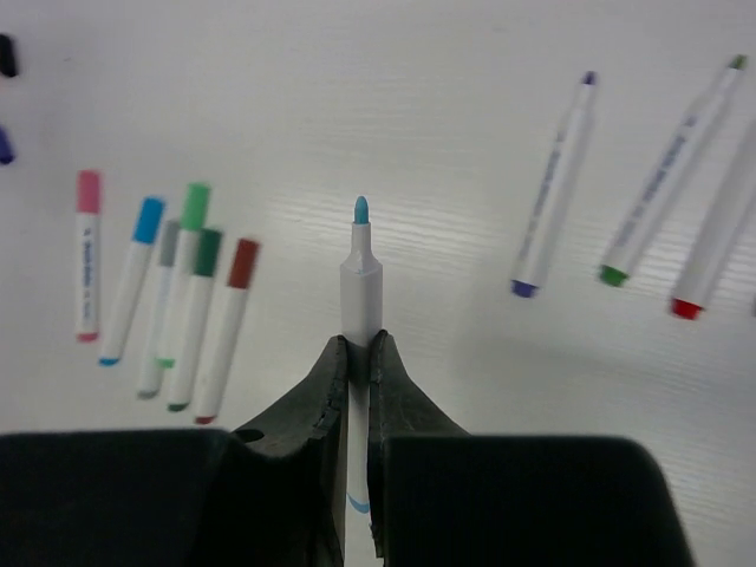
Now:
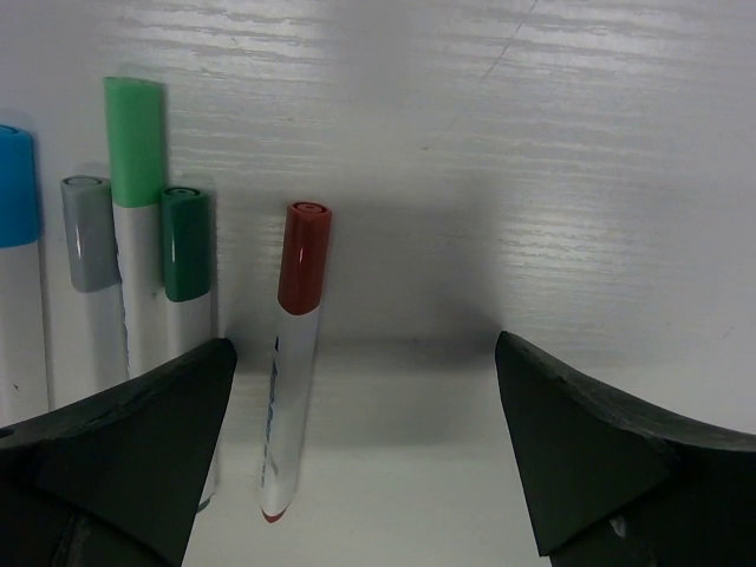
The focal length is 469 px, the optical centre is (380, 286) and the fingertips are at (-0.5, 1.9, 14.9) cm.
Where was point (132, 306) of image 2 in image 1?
[176, 275]
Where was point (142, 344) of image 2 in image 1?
[175, 295]
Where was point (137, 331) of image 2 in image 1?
[175, 287]
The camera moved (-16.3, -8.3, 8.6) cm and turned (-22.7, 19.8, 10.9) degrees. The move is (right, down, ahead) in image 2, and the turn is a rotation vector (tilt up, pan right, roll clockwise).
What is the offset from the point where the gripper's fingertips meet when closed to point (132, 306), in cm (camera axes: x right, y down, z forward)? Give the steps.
In image 1: (176, 275)
Lens distortion: small
Corrected for the turn = (176, 275) rotated by (22.7, -19.8, -10.9) degrees = (-115, 120)
Shift in x = -115 − 132 = -247 px
Pixels from centre = -115 − 380 = -495 px
Depth = (focal length × move right − pixels from centre × move ahead) / shift = (469 × (-16.3) − (-495) × 8.6) / (-247) = (-7644.7 − (-4257)) / (-247) = -3387.7 / (-247) = 13.7 cm
Right of the camera = (x − centre x) × depth / focal length = (132 − 380) × 13.7 / 469 = -7.2 cm
Down from the camera = (y − centre y) × depth / focal length = (306 − 286) × 13.7 / 469 = 0.6 cm
Offset = (right, down, depth) − fingertips = (-7.2, 0.6, 13.7) − (-0.5, 1.9, 14.9) = (-6.7, -1.3, -1.2) cm
Between the fingers? no
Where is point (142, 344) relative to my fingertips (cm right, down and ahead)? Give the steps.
In image 1: (175, 295)
Lens distortion: small
Corrected for the turn = (175, 295) rotated by (22.7, -19.8, -10.9) degrees = (-102, 149)
Shift in x = -102 − 142 = -244 px
Pixels from centre = -102 − 380 = -482 px
Depth = (focal length × move right − pixels from centre × move ahead) / shift = (469 × (-16.3) − (-482) × 8.6) / (-244) = (-7644.7 − (-4145.2)) / (-244) = -3499.5 / (-244) = 14.3 cm
Right of the camera = (x − centre x) × depth / focal length = (142 − 380) × 14.3 / 469 = -7.3 cm
Down from the camera = (y − centre y) × depth / focal length = (344 − 286) × 14.3 / 469 = 1.8 cm
Offset = (right, down, depth) − fingertips = (-7.3, 1.8, 14.3) − (-0.5, 1.9, 14.9) = (-6.8, -0.1, -0.6) cm
Between the fingers? no
